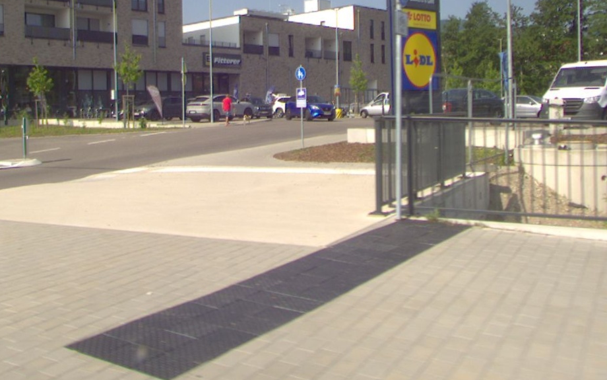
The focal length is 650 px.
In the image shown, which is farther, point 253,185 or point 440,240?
point 253,185

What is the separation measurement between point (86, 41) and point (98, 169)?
1487 inches

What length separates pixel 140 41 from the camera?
57996 millimetres

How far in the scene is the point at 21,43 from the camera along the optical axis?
4913 cm

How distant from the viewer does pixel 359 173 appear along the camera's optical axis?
15325 millimetres

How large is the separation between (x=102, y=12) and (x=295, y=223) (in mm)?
52278

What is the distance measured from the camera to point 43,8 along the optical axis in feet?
171

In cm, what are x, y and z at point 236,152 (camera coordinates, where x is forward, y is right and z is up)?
(2233, -233, 123)

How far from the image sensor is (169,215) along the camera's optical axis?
9.47 meters

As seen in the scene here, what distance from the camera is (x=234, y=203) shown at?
1073 cm

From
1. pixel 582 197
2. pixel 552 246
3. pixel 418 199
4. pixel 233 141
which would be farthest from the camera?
pixel 233 141

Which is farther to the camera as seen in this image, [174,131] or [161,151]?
[174,131]

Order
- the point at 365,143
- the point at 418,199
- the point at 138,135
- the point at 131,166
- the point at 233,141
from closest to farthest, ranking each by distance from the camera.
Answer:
the point at 418,199, the point at 131,166, the point at 365,143, the point at 233,141, the point at 138,135

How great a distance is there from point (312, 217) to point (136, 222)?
8.06 feet

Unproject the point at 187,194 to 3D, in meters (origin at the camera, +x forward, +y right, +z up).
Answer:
(11.94, -2.16, -0.09)

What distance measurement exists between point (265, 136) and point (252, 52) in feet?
137

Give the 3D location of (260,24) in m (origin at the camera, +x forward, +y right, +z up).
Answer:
(69.79, -4.79, 17.47)

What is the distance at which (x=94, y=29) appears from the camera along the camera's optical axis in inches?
2238

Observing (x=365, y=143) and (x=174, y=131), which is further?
(x=174, y=131)

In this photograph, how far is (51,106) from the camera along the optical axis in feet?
146

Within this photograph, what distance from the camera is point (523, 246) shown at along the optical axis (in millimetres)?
7421

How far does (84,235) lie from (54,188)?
6.41 metres

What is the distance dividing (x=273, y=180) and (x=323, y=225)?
228 inches
